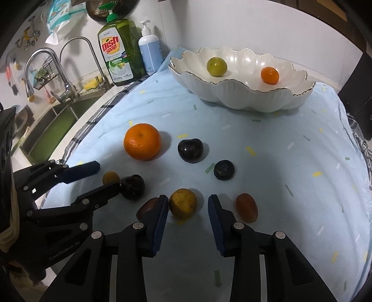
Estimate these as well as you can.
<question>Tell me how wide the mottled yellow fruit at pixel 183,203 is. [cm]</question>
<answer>2.6 centimeters</answer>
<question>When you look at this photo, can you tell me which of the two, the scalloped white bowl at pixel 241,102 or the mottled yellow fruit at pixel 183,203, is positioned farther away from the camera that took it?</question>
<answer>The scalloped white bowl</answer>
